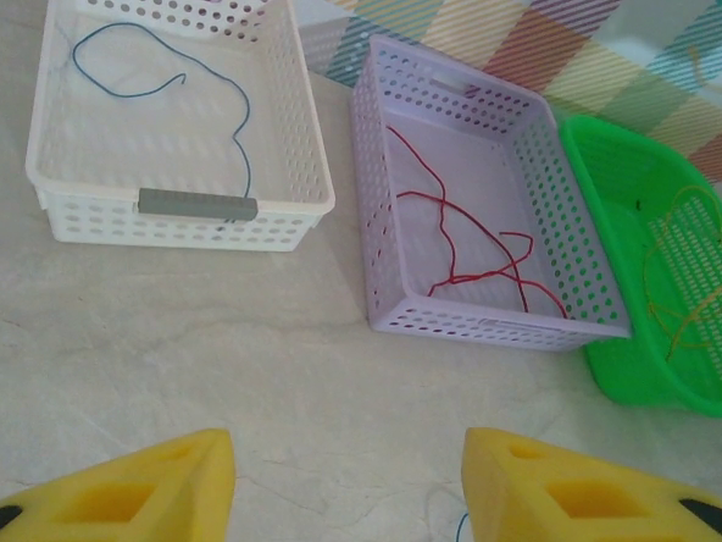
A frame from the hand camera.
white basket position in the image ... [181, 227]
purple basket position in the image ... [373, 221]
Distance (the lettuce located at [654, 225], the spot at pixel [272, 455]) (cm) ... Not in frame.
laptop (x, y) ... Not in this picture.
